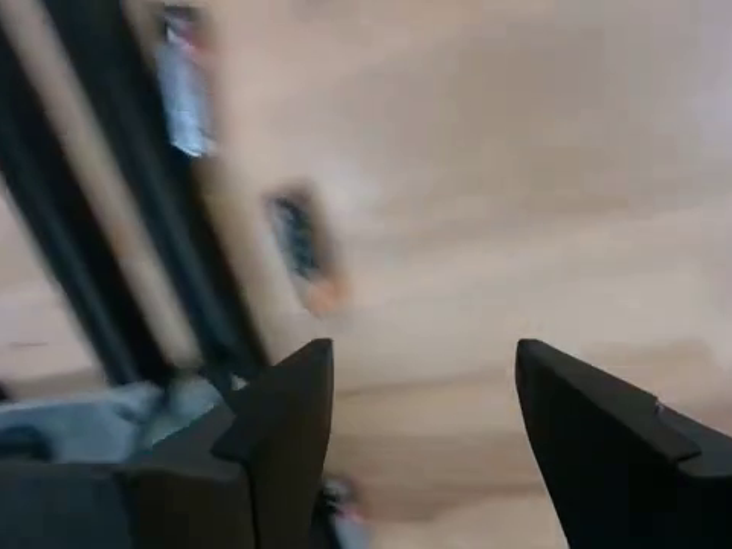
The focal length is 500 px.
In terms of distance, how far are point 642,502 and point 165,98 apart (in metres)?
0.189

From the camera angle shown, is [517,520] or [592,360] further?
[517,520]

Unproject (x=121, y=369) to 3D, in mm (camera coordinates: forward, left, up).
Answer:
(231, 112, -44)

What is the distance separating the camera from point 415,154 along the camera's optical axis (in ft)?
0.567

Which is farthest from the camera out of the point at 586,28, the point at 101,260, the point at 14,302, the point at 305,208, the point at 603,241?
the point at 14,302

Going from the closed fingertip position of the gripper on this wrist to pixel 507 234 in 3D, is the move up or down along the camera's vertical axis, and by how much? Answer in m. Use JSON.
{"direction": "up", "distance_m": 0.034}

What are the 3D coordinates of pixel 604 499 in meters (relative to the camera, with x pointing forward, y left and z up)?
(0.070, -0.035, -0.033)

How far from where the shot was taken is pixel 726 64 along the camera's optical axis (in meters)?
0.138

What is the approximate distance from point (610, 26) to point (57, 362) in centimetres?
29.3

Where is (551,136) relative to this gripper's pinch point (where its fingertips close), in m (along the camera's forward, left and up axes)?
(0.049, -0.045, 0.065)

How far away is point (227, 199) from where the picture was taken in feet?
0.658

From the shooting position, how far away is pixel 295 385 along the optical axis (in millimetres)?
81

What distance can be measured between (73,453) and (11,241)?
0.355 ft

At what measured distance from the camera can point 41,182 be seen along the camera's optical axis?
0.204m

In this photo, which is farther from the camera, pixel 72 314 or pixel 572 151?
pixel 72 314

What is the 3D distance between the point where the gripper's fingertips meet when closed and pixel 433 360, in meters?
0.097

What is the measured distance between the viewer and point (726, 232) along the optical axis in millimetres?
154

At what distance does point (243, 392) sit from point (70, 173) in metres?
0.180

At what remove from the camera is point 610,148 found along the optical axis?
155mm

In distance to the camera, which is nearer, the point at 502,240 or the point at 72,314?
the point at 502,240

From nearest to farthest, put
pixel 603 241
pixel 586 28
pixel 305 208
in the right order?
1. pixel 586 28
2. pixel 603 241
3. pixel 305 208

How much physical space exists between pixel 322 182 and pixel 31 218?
129mm

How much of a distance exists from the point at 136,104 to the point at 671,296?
0.658ft

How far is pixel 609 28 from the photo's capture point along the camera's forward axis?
14.2 centimetres

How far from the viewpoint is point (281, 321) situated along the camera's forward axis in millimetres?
217

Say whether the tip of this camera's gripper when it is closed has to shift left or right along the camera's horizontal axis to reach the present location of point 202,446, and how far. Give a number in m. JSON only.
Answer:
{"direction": "left", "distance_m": 0.035}

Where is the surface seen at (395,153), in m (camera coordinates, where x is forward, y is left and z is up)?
(0.175, -0.011, 0.043)
